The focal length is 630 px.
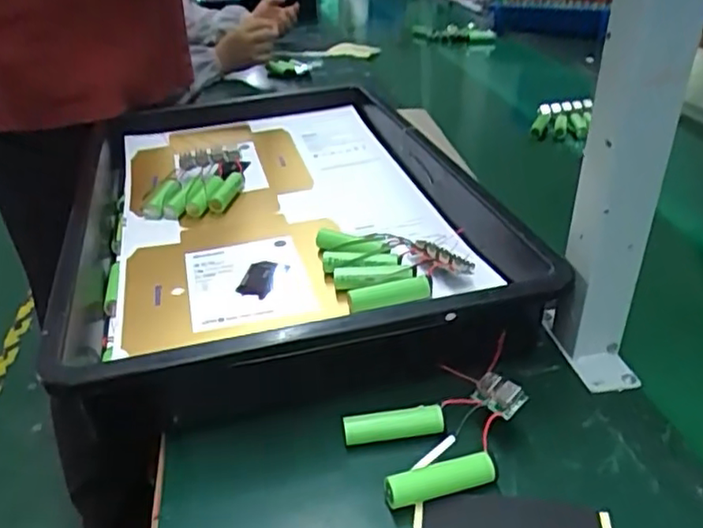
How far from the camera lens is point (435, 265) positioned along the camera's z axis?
1.664ft

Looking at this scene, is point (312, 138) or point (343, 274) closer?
point (343, 274)

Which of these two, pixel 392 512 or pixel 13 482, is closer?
pixel 392 512

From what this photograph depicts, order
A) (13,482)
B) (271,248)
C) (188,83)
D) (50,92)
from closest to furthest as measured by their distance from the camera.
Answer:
1. (271,248)
2. (50,92)
3. (188,83)
4. (13,482)

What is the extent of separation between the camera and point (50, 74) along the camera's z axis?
647 millimetres

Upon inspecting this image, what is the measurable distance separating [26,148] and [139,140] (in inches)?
5.14

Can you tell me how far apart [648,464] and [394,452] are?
0.156 m

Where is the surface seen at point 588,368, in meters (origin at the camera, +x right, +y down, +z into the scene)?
(0.173, 0.076, 0.460)

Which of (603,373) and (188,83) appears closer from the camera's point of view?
(603,373)

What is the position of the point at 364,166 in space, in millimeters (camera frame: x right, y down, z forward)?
(16, -113, 735)

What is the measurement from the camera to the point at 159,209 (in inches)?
25.66

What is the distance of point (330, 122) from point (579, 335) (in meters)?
0.464

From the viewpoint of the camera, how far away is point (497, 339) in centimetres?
43.6

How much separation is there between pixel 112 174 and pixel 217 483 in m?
0.538

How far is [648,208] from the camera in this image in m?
0.397

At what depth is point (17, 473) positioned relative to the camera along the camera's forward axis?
56.08 inches

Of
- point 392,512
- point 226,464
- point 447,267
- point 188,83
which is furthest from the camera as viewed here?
point 188,83

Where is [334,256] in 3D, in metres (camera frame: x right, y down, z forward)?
(-0.015, -0.006, 0.542)

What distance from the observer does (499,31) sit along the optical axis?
133.2 centimetres

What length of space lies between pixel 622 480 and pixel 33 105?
0.688 metres

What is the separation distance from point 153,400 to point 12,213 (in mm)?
617

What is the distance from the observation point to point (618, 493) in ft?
1.223

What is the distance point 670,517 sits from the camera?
1.169 ft
